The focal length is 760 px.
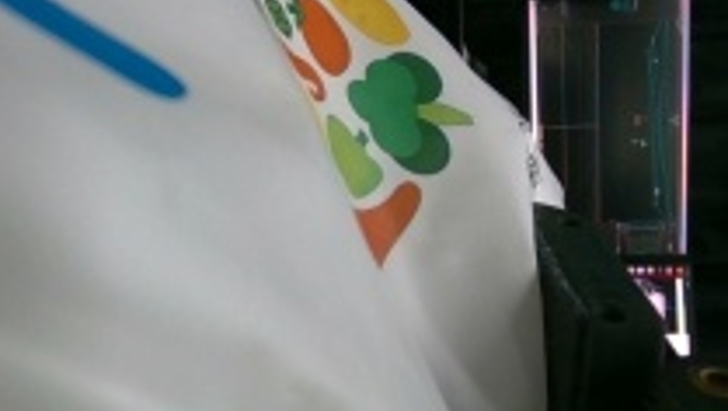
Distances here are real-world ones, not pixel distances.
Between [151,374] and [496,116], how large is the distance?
0.243 feet

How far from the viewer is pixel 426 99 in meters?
0.12

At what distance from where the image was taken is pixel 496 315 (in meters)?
0.09

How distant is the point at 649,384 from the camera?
0.257ft

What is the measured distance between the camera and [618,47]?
195.6 centimetres

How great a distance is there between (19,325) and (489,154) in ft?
0.23

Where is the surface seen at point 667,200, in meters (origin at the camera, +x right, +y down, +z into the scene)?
(0.832, -0.014, 2.057)

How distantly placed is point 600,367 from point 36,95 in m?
0.06

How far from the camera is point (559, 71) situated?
2002 mm

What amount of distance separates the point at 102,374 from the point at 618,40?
6.744 ft

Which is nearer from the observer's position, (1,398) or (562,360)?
(1,398)

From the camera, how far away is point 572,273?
0.297ft

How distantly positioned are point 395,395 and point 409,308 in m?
0.01

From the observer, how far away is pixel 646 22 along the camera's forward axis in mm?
1924

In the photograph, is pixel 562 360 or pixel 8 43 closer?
pixel 8 43

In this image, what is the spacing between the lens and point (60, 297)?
61 millimetres

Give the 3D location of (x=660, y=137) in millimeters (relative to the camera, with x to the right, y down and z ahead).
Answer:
(794, -182, 2010)

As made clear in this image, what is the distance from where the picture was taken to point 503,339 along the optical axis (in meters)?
0.09

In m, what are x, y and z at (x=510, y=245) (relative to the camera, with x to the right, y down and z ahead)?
(0.019, 0.005, 0.099)
